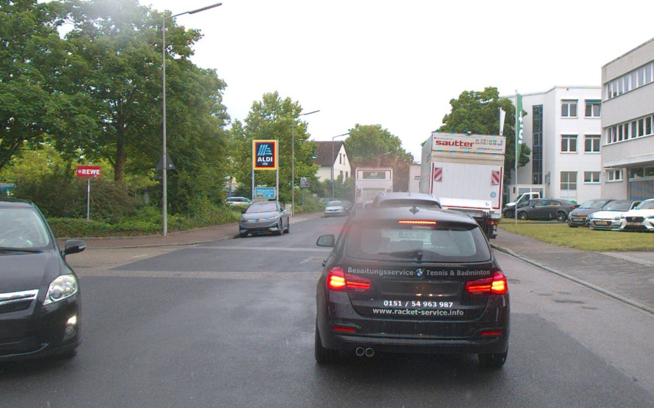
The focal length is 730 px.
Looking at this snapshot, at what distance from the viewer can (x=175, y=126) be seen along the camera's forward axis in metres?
31.2

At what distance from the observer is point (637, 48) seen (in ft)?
176

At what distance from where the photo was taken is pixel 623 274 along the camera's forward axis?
15.7m

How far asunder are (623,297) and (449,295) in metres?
7.50

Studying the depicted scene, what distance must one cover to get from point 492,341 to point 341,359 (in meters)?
1.23

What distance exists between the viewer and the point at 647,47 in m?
51.7

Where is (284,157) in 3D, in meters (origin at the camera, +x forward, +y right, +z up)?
(72.27, -4.22, 4.40)

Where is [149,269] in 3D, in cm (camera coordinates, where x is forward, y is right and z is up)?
(1548, -371, -132)

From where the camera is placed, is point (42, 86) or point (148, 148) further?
point (148, 148)

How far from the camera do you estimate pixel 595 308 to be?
10.7 metres

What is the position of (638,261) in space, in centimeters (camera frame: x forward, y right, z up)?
(1748, 768, -136)

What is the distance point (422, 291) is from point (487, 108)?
74899 mm

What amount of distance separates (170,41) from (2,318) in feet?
89.9

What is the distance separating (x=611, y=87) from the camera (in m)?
60.3

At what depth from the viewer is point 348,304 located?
598cm

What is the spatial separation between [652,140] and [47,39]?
4098cm

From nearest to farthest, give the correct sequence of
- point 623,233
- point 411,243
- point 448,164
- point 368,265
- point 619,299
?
1. point 368,265
2. point 411,243
3. point 619,299
4. point 448,164
5. point 623,233

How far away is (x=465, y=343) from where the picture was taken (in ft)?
19.3

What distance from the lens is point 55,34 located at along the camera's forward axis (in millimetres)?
26697

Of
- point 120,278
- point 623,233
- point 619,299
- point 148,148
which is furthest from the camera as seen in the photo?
point 148,148

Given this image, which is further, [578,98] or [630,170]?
[578,98]

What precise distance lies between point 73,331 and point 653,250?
1787 centimetres

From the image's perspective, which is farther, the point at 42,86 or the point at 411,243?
the point at 42,86
